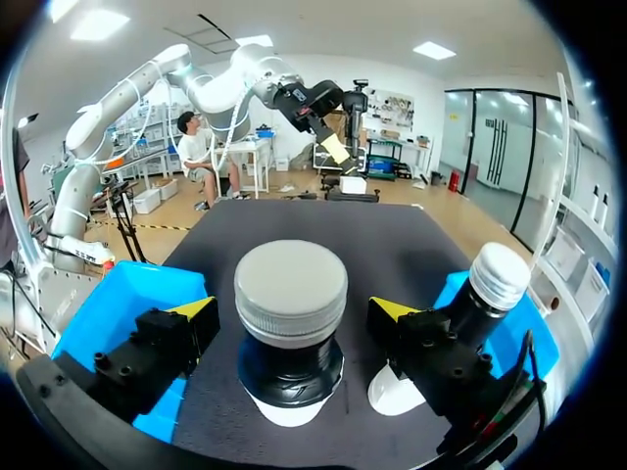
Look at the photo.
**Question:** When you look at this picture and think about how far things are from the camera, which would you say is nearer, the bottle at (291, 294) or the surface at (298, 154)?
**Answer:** Closer: the bottle at (291, 294)

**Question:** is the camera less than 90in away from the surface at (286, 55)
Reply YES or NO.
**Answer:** NO

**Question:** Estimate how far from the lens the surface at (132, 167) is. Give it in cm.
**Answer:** That's 359.7cm.

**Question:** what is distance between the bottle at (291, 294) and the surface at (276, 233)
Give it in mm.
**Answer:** Straight line: 409mm.

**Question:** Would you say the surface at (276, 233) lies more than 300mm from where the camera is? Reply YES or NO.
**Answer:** YES

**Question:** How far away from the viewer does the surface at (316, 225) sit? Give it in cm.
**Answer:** It's roughly 50.4cm from the lens.

